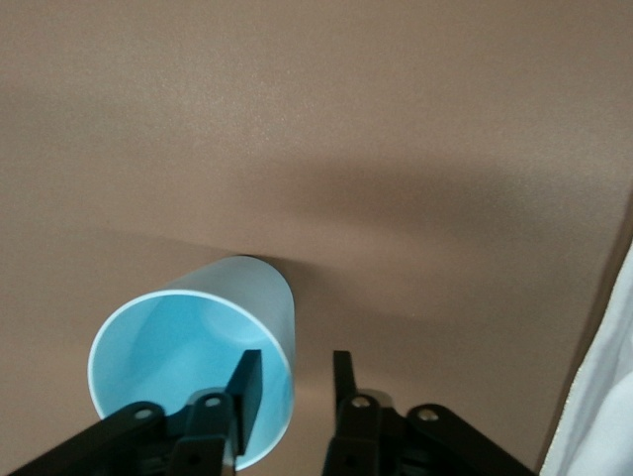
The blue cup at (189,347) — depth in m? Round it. About 0.20 metres.
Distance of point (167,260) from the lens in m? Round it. Estimated at 0.21 metres.
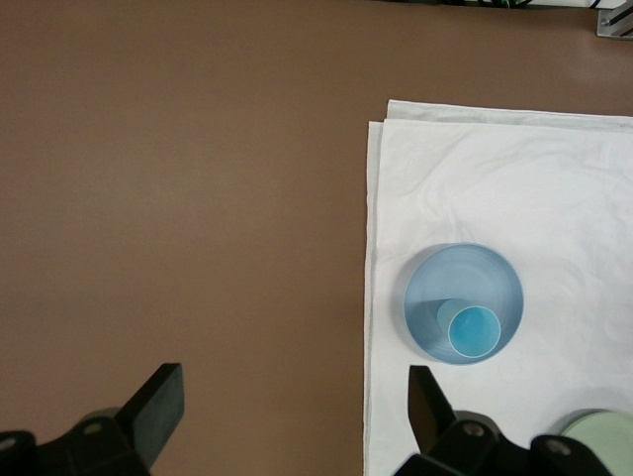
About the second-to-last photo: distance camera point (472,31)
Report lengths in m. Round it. 0.18 metres.
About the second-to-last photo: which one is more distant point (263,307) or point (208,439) I think point (263,307).
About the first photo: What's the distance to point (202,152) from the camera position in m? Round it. Its depth is about 0.20 metres.
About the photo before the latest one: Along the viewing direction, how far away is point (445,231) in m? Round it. Around 0.20 metres.
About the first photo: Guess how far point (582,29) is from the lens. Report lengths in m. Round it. Its depth is about 0.18 metres.
